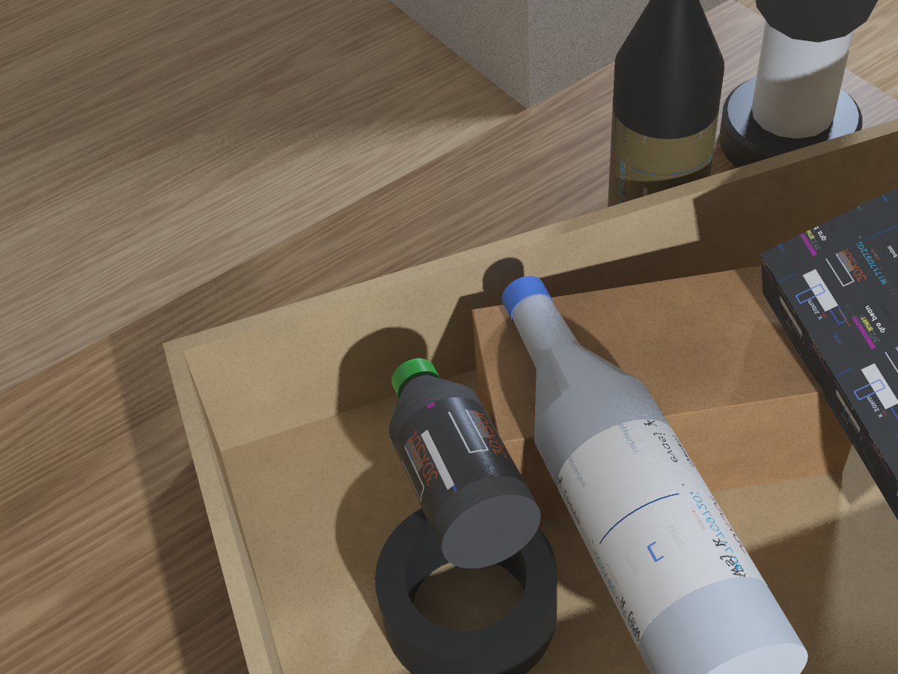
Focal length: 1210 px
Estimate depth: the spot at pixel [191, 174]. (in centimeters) approx. 227.5cm
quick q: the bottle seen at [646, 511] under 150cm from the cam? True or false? true
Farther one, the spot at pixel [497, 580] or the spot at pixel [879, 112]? the spot at pixel [879, 112]
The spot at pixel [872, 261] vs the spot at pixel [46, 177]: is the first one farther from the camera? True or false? false
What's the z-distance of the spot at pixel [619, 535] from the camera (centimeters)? approx. 64.7cm
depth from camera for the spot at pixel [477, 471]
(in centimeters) approx. 69.2cm
